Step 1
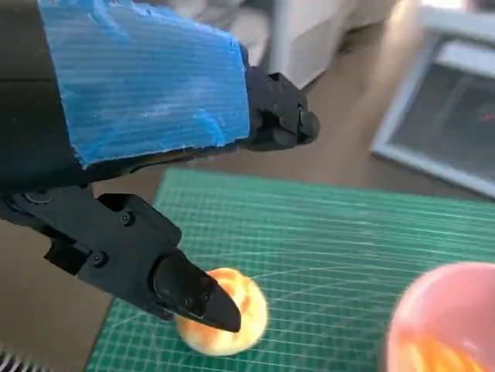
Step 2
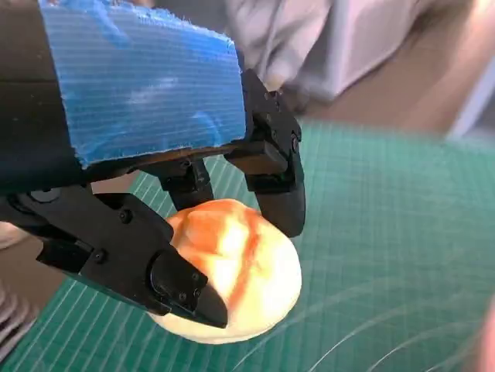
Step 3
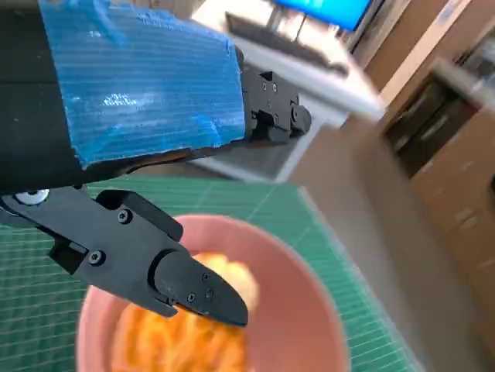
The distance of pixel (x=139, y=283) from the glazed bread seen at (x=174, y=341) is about 13.7 cm.
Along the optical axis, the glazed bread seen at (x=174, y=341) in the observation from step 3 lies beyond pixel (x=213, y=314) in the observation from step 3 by 9.9 cm.
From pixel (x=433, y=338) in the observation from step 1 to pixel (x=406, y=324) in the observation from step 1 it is 4.1 cm.
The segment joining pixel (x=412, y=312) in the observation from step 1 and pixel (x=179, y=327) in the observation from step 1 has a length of 16.0 cm.
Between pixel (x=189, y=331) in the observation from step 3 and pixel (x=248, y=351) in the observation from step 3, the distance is 8.3 cm.
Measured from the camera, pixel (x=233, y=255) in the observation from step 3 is 28.5 cm away.
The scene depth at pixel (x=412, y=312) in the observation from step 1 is 19.6 cm.
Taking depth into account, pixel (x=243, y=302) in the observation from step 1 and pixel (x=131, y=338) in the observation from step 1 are 9.3 cm apart.
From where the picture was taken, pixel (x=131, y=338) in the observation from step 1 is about 23.4 cm away.
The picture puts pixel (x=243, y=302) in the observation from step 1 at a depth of 22.6 cm.
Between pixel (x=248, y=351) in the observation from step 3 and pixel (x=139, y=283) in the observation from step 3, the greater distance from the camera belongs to pixel (x=248, y=351) in the observation from step 3.
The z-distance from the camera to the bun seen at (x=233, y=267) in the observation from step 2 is 9.5 cm.
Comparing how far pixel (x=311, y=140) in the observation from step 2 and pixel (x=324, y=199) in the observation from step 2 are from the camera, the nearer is pixel (x=324, y=199) in the observation from step 2.
